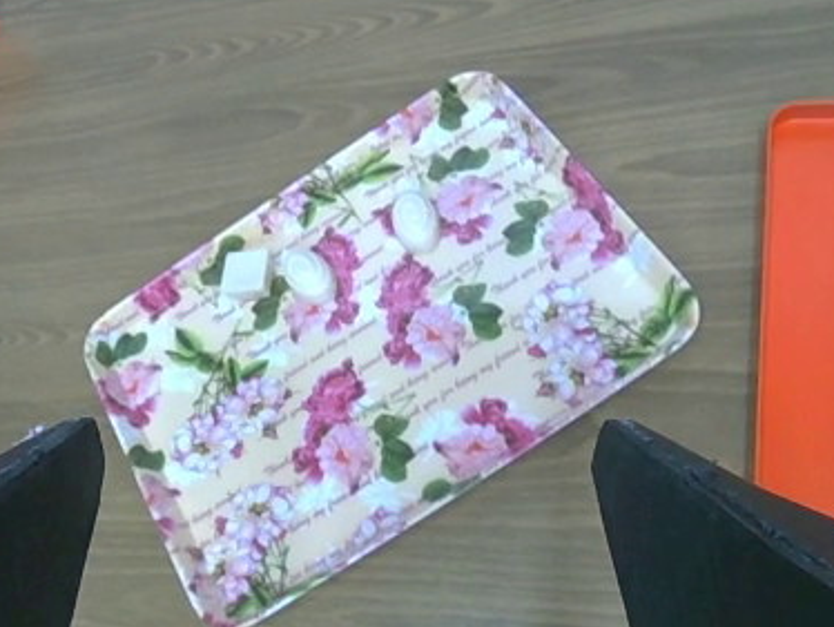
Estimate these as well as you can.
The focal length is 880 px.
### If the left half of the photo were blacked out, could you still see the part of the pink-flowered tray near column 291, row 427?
No

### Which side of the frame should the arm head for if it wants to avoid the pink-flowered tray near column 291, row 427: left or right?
Right

